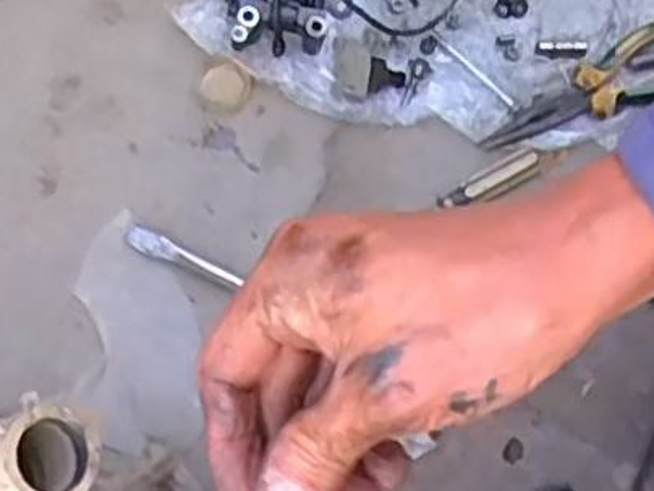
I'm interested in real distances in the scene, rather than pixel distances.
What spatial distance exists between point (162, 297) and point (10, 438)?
1.189 ft

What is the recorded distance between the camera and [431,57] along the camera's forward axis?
73.2 cm

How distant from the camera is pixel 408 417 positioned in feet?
0.925

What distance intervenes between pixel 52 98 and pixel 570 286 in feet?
1.707

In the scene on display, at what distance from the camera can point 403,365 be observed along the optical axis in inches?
10.91

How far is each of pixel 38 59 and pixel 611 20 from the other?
0.423m

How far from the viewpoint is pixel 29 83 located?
2.294 feet

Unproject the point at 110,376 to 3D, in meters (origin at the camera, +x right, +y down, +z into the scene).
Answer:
(-0.147, 0.089, 0.665)

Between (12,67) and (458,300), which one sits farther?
(12,67)

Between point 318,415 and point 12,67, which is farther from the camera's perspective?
point 12,67

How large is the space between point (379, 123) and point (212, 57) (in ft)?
0.425

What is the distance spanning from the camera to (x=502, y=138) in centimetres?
72.1

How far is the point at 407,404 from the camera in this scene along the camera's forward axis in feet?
0.918

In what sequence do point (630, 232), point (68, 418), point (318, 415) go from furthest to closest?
point (68, 418), point (318, 415), point (630, 232)

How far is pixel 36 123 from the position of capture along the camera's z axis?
691mm

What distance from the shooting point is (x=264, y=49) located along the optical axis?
27.49 inches

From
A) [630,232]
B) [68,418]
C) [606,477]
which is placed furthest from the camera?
[606,477]

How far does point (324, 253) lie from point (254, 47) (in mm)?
439

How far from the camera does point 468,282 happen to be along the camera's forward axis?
0.889ft

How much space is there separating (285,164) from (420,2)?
0.165m

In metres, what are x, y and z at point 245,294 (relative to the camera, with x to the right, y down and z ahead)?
(-0.025, 0.015, 0.299)

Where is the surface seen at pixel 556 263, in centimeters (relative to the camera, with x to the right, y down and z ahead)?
(6.3, 0.5, 26.7)
